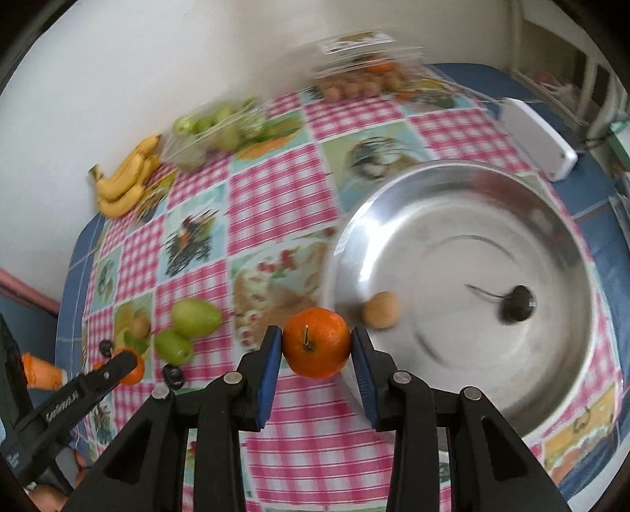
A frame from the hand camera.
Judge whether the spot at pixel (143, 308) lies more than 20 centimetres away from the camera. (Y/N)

Y.

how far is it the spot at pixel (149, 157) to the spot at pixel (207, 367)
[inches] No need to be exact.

17 inches.

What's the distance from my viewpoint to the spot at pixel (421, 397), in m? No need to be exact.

0.06 metres.

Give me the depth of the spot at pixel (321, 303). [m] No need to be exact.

0.16 metres.

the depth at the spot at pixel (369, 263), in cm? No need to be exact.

19 centimetres.

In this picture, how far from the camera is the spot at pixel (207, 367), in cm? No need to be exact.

20 centimetres.

